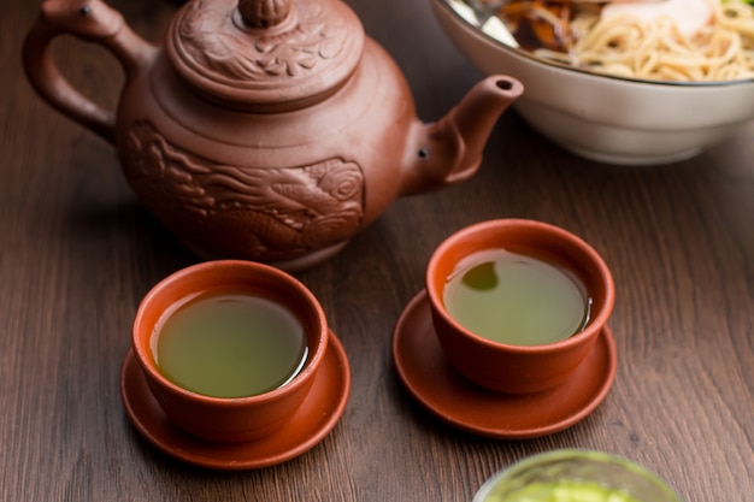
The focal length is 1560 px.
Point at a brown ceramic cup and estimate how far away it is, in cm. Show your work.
Position in the image: (229, 409)
Opposite edges: (227, 441), (231, 260)
Apparent size = √((231 - 227)² + (441 - 260)²) = 181 px
Physical size ≈ 6.7 cm
Depth = focal length · physical size / apparent size = 1560 · 6.7 / 181 = 57.7 cm
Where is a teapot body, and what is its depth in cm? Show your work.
Position in the image: (265, 164)
Opposite edges: (123, 166), (402, 161)
Apparent size = √((402 - 123)² + (166 - 161)²) = 279 px
Physical size ≈ 11.3 cm
Depth = focal length · physical size / apparent size = 1560 · 11.3 / 279 = 63.2 cm
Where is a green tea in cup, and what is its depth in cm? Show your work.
Position in the image: (229, 344)
Opposite edges: (152, 344), (306, 344)
Apparent size = 306 - 152 = 154 px
Physical size ≈ 5.9 cm
Depth = focal length · physical size / apparent size = 1560 · 5.9 / 154 = 59.8 cm
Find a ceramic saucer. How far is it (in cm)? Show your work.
Position in the image: (255, 450)
Opposite edges: (135, 426), (345, 407)
Apparent size = √((345 - 135)² + (426 - 407)²) = 211 px
Physical size ≈ 8.1 cm
Depth = focal length · physical size / apparent size = 1560 · 8.1 / 211 = 59.9 cm
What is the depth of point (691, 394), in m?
0.632
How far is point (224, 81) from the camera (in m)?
0.606
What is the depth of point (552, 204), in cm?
71.6
